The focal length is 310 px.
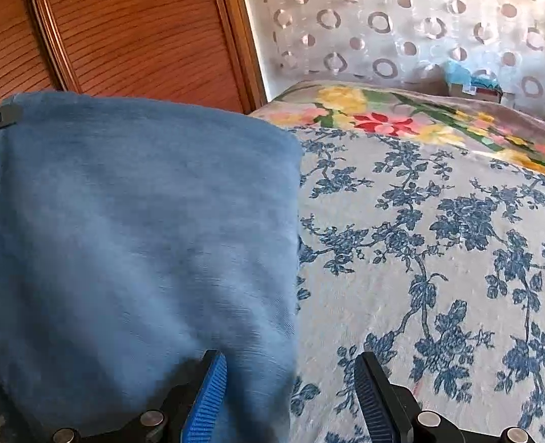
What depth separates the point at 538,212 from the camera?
20.5 centimetres

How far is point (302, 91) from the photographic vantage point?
1262mm

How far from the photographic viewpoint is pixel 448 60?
146.2 cm

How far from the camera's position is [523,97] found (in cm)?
129.1

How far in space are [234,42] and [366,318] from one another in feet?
4.16

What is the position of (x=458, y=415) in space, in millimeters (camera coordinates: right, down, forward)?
(96, 95, 116)

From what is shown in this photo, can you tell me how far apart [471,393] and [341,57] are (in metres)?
2.07

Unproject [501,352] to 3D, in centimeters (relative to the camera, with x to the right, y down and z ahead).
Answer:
(13.3, 6.9, 13.4)

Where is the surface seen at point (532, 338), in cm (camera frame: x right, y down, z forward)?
(15.9, 6.2, 13.3)

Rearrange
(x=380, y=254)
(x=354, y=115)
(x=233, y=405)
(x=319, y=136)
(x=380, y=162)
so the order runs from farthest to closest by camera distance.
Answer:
(x=354, y=115)
(x=319, y=136)
(x=380, y=162)
(x=380, y=254)
(x=233, y=405)

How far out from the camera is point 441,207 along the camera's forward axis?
0.758 feet

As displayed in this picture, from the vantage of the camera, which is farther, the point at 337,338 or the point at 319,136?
the point at 319,136

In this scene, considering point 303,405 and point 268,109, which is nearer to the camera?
point 303,405

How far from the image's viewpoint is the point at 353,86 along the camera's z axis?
1238 millimetres

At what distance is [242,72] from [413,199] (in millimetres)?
1180

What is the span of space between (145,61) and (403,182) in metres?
0.90

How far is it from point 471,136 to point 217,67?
0.93 m

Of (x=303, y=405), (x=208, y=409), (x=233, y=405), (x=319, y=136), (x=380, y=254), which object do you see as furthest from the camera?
(x=319, y=136)

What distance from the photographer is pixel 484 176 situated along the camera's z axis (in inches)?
9.91

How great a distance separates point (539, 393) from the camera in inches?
4.20

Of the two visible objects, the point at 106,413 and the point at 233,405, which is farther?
the point at 233,405

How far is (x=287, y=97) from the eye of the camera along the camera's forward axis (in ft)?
4.06

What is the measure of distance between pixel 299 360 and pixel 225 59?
1.23 meters
